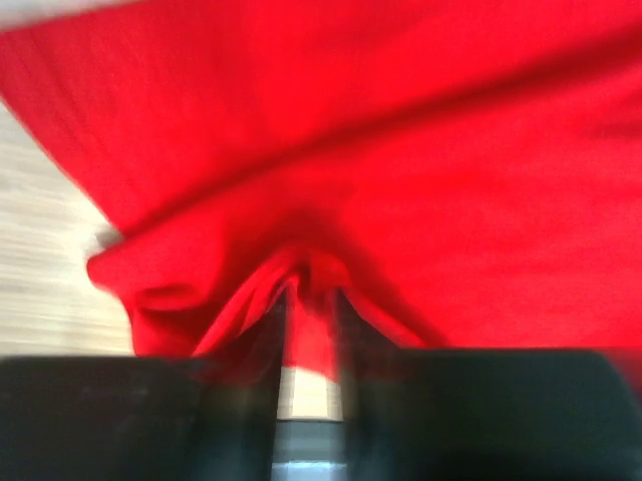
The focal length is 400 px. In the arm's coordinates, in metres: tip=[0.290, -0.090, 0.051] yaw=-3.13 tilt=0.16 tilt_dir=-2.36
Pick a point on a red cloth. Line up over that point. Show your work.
Red cloth: pixel (431, 157)
Going straight down, the gripper lands at: (304, 225)
Offset right in the picture ≈ 0.050 m
Offset up in the picture ≈ 0.034 m
Picture right, in the arm's axes = (cos(yaw), sin(yaw)) = (cos(-3.13), sin(-3.13)) = (-1.000, -0.012)
Picture up, in the arm's axes = (-sin(yaw), cos(yaw)) = (0.012, -1.000)
Move = offset right · picture right + offset up · picture up = 0.050 · (-1.000, -0.012) + 0.034 · (0.012, -1.000) = (-0.050, -0.035) m
Target = tip + move = (0.290, -0.090) + (-0.050, -0.035) = (0.240, -0.125) m
Length of the move = √((-0.050)² + (-0.035)²) = 0.061 m
Lined up already (within 0.02 m)? 0.061 ≥ 0.02, so no
